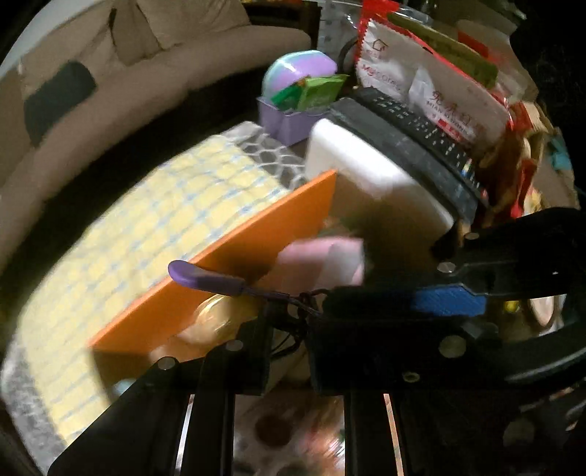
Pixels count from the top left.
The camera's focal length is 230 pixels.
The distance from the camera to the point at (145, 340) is 0.14 m.
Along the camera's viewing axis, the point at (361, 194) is 0.16 m out.
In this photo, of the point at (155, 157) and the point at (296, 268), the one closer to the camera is the point at (296, 268).
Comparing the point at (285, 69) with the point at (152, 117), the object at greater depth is the point at (152, 117).
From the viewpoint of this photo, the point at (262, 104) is 0.28 m away.
